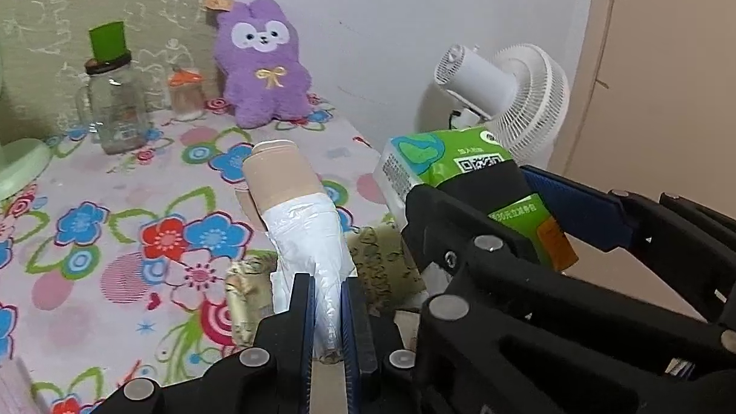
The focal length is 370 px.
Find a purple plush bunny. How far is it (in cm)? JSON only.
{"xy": [256, 46], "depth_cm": 52.5}
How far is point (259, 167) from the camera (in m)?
0.157
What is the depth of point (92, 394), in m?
0.213
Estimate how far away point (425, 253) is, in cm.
11.2
